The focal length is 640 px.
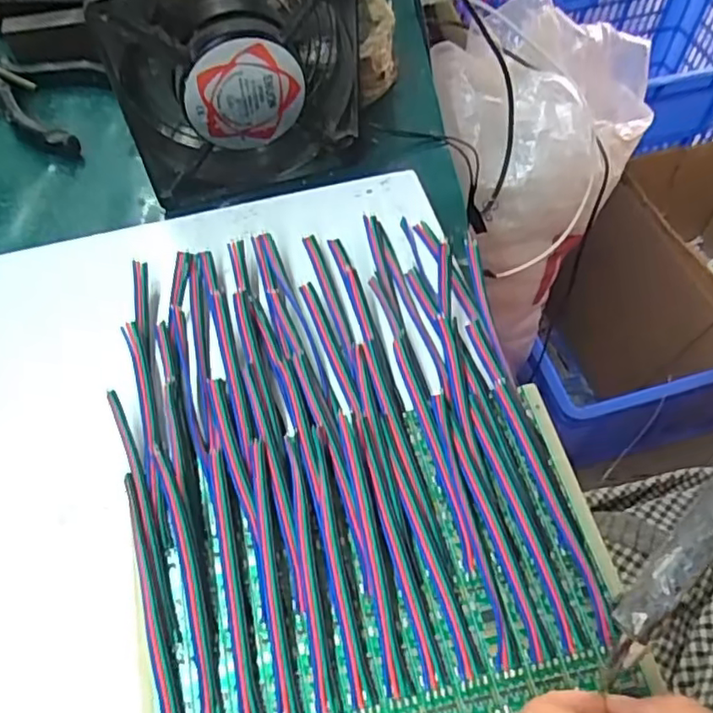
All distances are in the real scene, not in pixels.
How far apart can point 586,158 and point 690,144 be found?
0.60m

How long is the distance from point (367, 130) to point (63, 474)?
25.6 cm

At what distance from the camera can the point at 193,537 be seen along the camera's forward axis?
231 mm

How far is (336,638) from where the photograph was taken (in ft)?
0.70

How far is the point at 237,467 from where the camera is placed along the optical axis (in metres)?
0.24

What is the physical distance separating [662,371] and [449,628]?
0.85m

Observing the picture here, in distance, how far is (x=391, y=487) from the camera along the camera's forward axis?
0.776 feet

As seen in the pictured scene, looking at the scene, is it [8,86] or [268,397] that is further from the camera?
[8,86]

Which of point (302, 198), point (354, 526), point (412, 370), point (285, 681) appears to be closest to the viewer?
point (285, 681)

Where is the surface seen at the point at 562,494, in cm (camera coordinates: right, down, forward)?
(7.7, 5.3, 24.0)

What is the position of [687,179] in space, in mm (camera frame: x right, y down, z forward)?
(566, -301, 1112)

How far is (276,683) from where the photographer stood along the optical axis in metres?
0.21

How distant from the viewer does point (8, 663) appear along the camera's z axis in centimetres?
21.6

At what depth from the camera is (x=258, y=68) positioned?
1.018 ft

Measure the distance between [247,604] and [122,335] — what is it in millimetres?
121

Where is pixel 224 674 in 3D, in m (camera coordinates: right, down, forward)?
(-0.044, 0.106, 0.207)

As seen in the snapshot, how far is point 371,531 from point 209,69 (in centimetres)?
22.5

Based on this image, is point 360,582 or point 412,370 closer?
point 360,582

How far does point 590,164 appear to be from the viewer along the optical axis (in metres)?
0.64

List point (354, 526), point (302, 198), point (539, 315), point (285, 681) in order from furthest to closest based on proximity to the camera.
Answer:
1. point (539, 315)
2. point (302, 198)
3. point (354, 526)
4. point (285, 681)

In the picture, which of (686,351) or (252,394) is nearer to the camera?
(252,394)

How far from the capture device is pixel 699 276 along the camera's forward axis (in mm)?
926

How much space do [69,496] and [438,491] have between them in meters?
0.14
